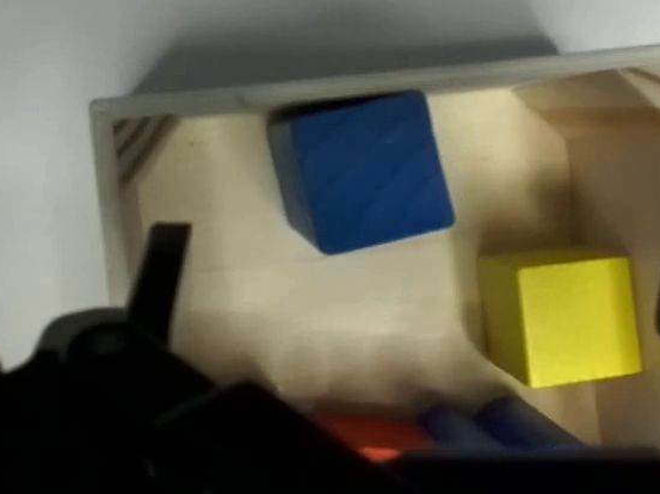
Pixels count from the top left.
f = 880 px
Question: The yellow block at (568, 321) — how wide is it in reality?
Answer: approx. 4.1 centimeters

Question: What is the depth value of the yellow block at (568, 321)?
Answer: approx. 22.3 centimeters

